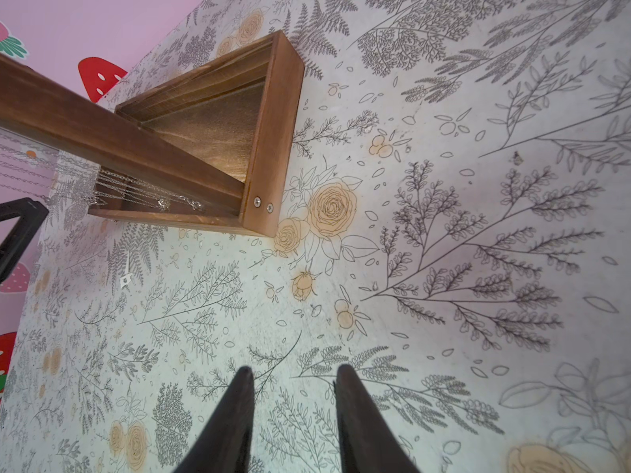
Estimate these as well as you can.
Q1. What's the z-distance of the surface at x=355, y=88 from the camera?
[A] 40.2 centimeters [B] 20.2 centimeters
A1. B

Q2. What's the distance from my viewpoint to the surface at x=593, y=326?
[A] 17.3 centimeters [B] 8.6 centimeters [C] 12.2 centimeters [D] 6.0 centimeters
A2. C

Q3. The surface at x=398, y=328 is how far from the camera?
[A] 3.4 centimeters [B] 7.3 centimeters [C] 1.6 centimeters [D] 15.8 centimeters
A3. D

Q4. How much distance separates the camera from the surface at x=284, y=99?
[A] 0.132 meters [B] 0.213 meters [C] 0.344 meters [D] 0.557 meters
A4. B

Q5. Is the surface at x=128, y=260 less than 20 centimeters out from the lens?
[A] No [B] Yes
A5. A

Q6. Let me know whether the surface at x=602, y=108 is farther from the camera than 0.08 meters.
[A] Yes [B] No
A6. A

